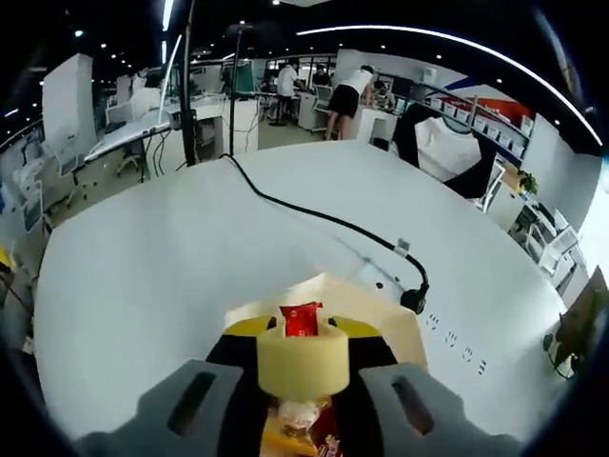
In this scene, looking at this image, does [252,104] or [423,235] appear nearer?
[423,235]

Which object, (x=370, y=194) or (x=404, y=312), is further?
(x=370, y=194)

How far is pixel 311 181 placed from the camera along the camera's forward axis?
43.7 centimetres

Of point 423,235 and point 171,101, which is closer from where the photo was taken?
point 423,235

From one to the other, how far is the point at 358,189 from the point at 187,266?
0.372m

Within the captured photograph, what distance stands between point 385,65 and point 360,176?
509.9 centimetres

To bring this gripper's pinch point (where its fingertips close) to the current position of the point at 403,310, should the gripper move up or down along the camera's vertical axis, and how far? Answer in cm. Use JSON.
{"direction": "down", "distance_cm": 3.5}

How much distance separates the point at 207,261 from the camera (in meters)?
0.240

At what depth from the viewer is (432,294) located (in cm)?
23.6

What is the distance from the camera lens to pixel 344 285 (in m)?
0.202

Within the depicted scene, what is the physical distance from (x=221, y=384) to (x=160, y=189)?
0.436m

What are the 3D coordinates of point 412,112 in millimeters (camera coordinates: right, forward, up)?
(483, 673, 499)

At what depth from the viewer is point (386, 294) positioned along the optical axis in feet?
0.765

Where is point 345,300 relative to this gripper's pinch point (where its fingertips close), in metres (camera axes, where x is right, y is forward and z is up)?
(0.035, 0.070, -0.022)

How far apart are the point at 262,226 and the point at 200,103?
1.934 metres

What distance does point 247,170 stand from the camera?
1.457 feet

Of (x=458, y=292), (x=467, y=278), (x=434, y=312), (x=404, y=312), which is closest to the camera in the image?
(x=404, y=312)

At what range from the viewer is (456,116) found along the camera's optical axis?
2.771m

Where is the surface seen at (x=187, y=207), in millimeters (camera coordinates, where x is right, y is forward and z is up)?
(-206, 319, 36)

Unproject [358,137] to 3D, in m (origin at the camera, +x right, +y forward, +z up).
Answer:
(0.898, 2.879, 1.424)

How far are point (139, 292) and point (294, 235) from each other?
0.779 ft

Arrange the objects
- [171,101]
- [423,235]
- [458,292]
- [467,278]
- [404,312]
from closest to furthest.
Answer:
[404,312]
[458,292]
[467,278]
[423,235]
[171,101]

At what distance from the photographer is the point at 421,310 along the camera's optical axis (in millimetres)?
209

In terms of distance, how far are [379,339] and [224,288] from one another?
18.8 centimetres

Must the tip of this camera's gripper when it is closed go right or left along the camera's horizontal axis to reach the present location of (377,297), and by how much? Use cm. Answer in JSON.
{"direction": "right", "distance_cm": 6.9}

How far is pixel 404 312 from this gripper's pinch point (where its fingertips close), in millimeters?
119

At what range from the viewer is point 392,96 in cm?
282.0
